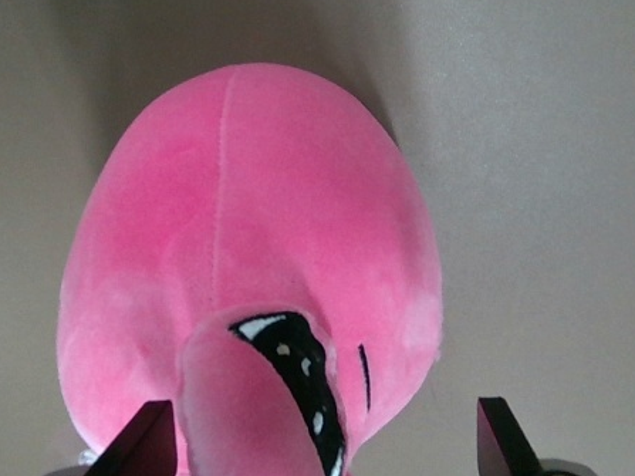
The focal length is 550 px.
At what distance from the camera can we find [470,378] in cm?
32.9

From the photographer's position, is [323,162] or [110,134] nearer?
[323,162]

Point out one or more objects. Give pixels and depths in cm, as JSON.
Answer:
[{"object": "toy", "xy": [253, 266], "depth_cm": 15.8}]

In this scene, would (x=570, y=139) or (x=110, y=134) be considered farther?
(x=110, y=134)

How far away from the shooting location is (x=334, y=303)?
0.557ft

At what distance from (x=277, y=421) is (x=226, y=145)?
86mm

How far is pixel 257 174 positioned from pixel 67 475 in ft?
0.30

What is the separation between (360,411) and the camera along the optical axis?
0.627ft

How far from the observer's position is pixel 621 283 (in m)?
0.29

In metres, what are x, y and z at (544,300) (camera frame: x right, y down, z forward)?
(0.128, 0.035, 0.302)

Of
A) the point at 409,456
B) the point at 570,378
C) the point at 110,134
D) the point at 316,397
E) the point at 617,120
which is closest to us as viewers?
the point at 316,397

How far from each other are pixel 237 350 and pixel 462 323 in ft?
0.69

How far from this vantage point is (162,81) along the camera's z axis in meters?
0.27

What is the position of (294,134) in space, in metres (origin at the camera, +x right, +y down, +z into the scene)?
(-0.007, -0.035, 0.182)

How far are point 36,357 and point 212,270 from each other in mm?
245

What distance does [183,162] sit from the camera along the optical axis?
0.572ft

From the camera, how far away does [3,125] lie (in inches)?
11.26

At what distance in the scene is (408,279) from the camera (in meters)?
0.20
